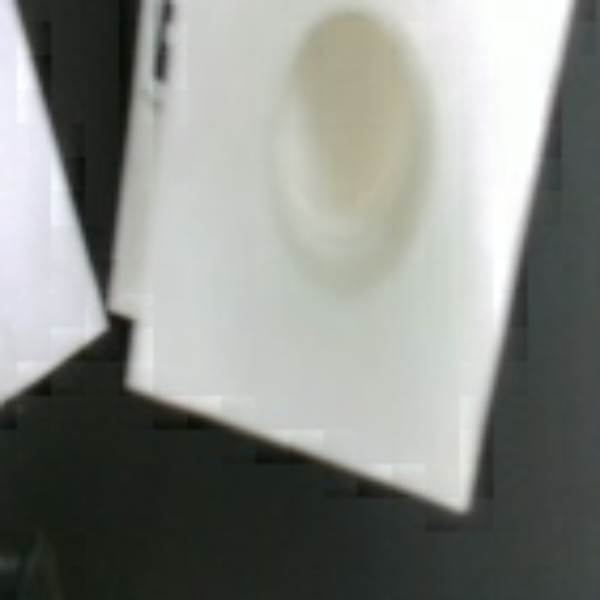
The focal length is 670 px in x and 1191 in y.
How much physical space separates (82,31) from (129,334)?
44 mm

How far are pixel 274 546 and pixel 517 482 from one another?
0.07 m

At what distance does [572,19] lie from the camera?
16.1cm

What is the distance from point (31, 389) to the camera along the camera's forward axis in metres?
0.18

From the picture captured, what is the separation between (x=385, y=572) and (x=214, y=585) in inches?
1.83

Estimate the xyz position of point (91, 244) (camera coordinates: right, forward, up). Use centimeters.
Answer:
(-5.2, 17.1, 0.8)

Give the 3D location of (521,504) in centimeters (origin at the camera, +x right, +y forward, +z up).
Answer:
(6.0, 18.2, -3.1)

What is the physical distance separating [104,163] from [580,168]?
119mm

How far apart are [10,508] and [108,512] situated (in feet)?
0.08

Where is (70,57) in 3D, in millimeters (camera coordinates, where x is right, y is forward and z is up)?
(-55, 163, 33)

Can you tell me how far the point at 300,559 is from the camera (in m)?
0.18

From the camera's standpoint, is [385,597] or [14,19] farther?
[385,597]

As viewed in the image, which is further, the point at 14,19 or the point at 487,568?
the point at 487,568

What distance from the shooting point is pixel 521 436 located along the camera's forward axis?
0.18 m

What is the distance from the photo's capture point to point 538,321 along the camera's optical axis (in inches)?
6.83

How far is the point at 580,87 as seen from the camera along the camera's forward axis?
0.16 meters

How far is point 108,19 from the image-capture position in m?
0.16

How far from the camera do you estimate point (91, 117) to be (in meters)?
0.17

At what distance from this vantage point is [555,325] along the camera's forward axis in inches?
6.83
